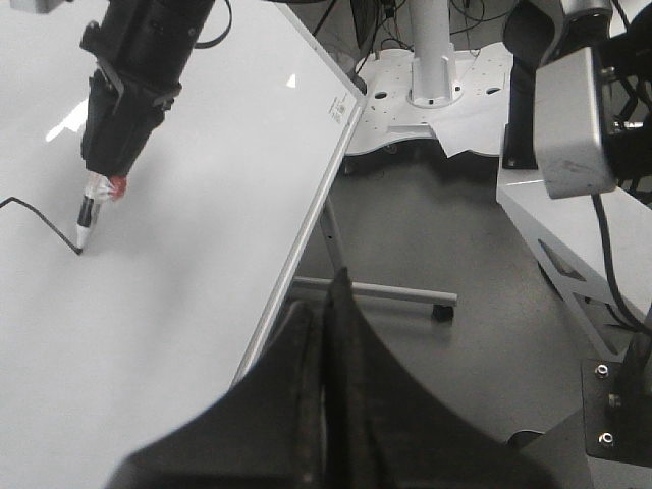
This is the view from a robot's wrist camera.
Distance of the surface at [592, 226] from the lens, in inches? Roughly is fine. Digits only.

19

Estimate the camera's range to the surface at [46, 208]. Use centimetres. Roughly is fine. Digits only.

44

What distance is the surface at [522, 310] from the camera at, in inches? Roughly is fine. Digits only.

50

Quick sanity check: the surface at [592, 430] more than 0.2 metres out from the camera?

Yes

